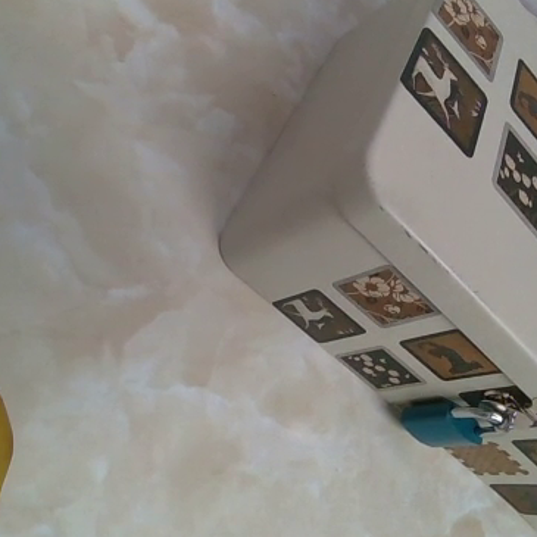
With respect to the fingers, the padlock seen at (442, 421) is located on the right.
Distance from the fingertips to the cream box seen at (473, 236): 12 centimetres.
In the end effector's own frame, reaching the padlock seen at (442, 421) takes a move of 6 centimetres right, 11 centimetres down and 10 centimetres forward.
